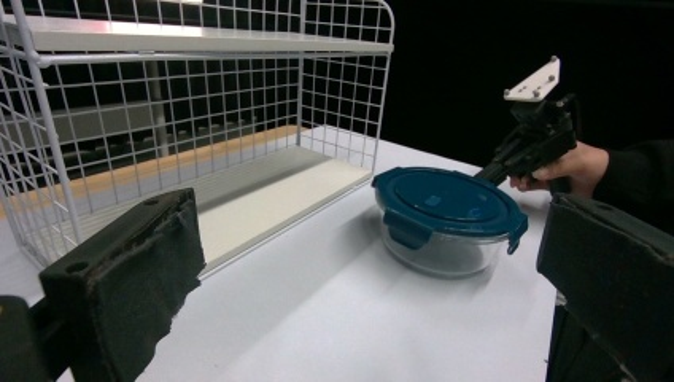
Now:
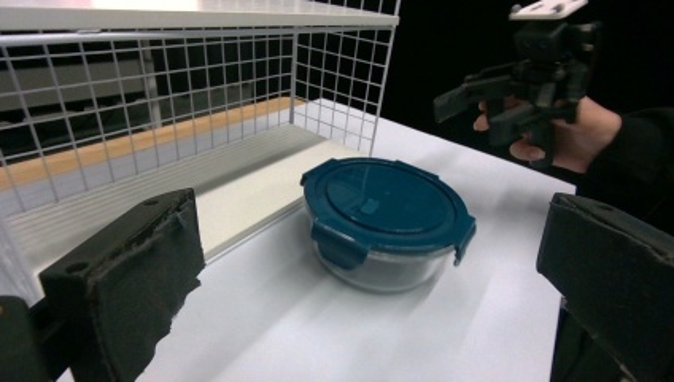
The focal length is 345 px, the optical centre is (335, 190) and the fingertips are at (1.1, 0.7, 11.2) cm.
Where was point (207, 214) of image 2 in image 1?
[220, 224]
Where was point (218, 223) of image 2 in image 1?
[233, 230]
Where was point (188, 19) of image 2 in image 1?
[207, 44]
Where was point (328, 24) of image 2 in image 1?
[330, 50]
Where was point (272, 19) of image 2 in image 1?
[280, 46]
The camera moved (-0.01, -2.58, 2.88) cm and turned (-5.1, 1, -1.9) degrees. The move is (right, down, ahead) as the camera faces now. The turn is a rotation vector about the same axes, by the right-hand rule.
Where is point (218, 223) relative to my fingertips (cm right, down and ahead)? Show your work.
Match in image 1: (233, 230)
Lens distortion: small
With the camera's turn undone = (233, 230) rotated by (5.1, -1, 1.9) degrees = (226, 196)
Shift in y = 196 - 223 = -27 px
Pixels from centre = 196 - 190 = 6 px
Depth = (focal length × move down - pixels from centre × move ahead) / shift = (345 × (-2.58) - 6 × 2.88) / (-27) = (-890.1 - 17.28) / (-27) = -907.38 / (-27) = 33.6 cm
Right of the camera = (x - centre x) × depth / focal length = (218 - 335) × 33.6 / 345 = -11.4 cm
Down from the camera = (y - centre y) × depth / focal length = (223 - 190) × 33.6 / 345 = 3.2 cm
From the fingertips = (right, down, depth) - fingertips = (-11.4, 3.2, 33.6) - (1.1, 0.7, 11.2) = (-12.5, 2.5, 22.4) cm
Is that point where the fingertips would close? no
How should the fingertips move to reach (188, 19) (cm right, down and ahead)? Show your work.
Match in image 1: (207, 44)
Lens distortion: small
With the camera's turn undone = (207, 44) rotated by (5.1, -1, 1.9) degrees = (200, 1)
Shift in y = 1 - 19 = -18 px
Pixels from centre = 1 - 190 = -189 px
Depth = (focal length × move down - pixels from centre × move ahead) / shift = (345 × (-2.58) - (-189) × 2.88) / (-18) = (-890.1 - (-544.32)) / (-18) = -345.78 / (-18) = 19.2 cm
Right of the camera = (x - centre x) × depth / focal length = (188 - 335) × 19.2 / 345 = -8.2 cm
Down from the camera = (y - centre y) × depth / focal length = (19 - 190) × 19.2 / 345 = -9.5 cm
From the fingertips = (right, down, depth) - fingertips = (-8.2, -9.5, 19.2) - (1.1, 0.7, 11.2) = (-9.3, -10.2, 8.0) cm
Is that point where the fingertips would close? no
